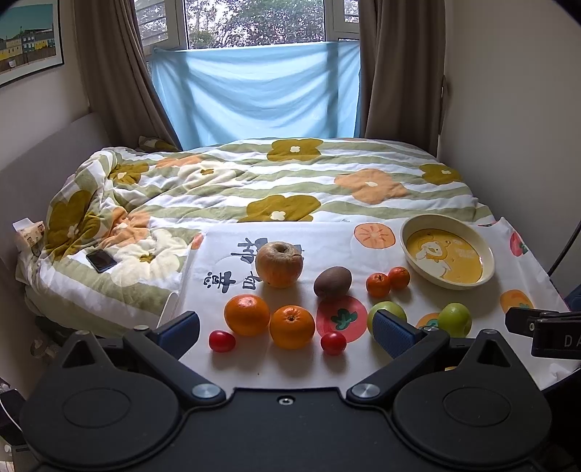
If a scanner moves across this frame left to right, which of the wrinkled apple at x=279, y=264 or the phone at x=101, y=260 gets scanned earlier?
the phone
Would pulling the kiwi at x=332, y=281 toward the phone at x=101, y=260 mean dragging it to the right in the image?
no
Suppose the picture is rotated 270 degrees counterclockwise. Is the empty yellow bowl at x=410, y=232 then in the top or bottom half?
bottom
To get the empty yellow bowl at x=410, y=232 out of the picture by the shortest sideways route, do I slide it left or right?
right
